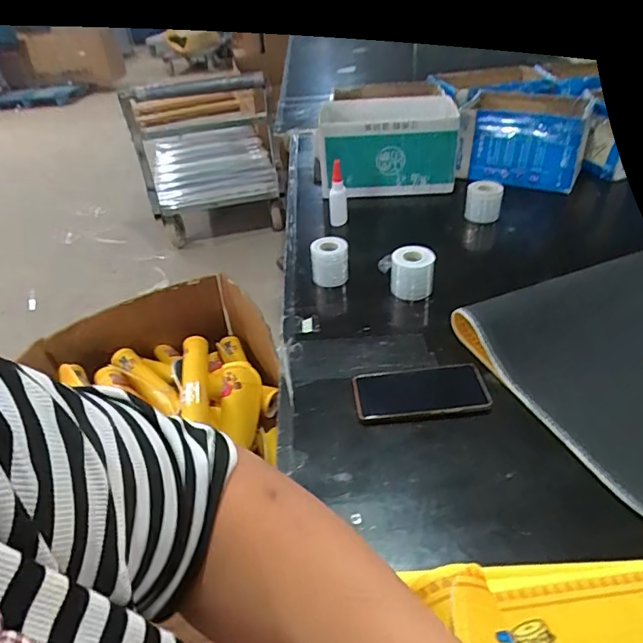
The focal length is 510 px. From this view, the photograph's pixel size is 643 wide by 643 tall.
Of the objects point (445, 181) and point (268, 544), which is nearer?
point (268, 544)

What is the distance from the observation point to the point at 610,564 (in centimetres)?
44.0

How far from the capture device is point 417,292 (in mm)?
814

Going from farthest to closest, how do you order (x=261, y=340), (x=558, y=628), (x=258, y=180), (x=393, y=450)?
(x=258, y=180) > (x=261, y=340) > (x=393, y=450) > (x=558, y=628)

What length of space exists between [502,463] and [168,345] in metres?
1.085

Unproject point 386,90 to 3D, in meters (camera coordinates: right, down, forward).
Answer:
(0.157, -0.559, 1.228)

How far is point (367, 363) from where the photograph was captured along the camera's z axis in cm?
71.2

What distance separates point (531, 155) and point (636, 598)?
0.899 meters

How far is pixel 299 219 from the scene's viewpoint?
1.090m

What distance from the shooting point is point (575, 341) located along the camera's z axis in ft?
2.165

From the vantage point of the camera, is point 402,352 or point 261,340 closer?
point 402,352

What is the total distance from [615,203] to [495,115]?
1.139ft

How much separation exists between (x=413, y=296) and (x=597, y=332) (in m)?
0.269

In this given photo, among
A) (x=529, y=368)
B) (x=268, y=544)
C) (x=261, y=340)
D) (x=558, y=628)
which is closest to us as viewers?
(x=268, y=544)

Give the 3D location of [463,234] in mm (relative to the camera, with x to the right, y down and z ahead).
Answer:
(288, -175, 1026)

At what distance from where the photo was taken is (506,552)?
490 millimetres

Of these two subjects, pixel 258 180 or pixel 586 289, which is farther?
pixel 258 180

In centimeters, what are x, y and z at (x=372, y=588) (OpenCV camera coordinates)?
(2.8, 14.6, 27.7)

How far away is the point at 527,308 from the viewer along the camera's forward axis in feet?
2.284

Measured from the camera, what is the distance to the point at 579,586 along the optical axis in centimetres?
42.1

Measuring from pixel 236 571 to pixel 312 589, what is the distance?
0.042m

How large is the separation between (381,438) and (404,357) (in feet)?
0.475

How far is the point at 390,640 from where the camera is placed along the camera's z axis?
0.263 metres
